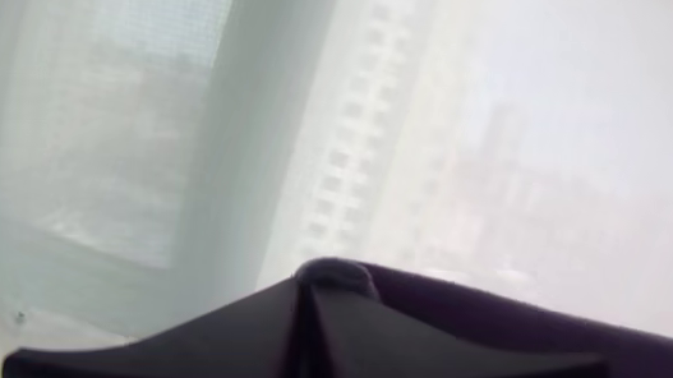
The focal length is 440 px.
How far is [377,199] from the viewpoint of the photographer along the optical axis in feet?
1.850

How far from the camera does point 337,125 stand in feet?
1.761

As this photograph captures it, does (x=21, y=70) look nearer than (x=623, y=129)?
Yes

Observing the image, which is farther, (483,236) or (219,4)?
(483,236)

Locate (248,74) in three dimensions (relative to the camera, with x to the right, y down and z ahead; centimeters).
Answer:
(-10.5, -13.8, 51.1)

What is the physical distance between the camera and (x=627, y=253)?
2.099 ft

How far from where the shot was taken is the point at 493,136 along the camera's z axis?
56.2 cm

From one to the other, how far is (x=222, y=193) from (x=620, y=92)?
604mm

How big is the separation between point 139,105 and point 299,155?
0.692 ft

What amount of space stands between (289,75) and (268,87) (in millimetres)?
28

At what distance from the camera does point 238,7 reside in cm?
49.1

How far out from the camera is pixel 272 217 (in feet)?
1.811

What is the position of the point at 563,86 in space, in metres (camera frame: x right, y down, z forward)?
(0.327, -0.143, 0.557)

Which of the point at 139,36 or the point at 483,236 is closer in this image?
the point at 139,36

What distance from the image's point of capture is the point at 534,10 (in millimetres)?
529

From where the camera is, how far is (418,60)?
0.530 metres

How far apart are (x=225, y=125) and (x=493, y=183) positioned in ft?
1.186

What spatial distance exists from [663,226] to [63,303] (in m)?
1.007

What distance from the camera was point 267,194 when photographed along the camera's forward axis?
545 millimetres

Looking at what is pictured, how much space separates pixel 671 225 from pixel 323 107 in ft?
2.200

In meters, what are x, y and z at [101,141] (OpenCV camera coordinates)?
(-0.299, -0.060, 0.504)
